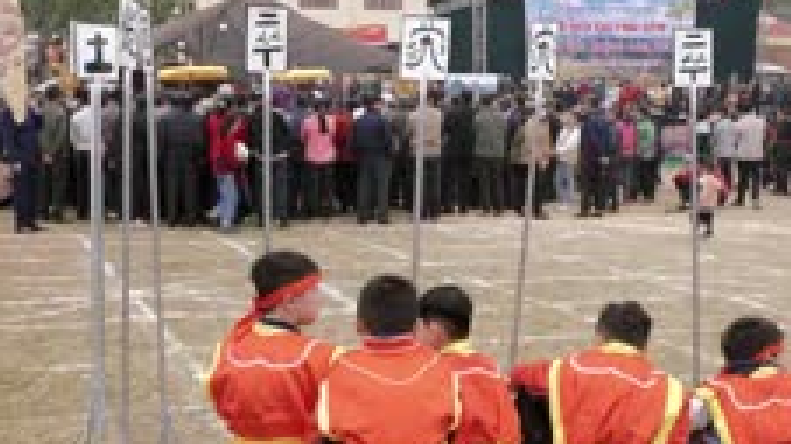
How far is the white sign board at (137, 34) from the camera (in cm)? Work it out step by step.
Opposite edges: (132, 0), (132, 69)
Actual span ≈ 37.2 cm
Span in the image = 69 − 0 = 69 px
Focal length ≈ 1310 px
Distance from the camera = focal length × actual span ÷ span in the image = 1310 × 37.2 ÷ 69 = 706.3 cm
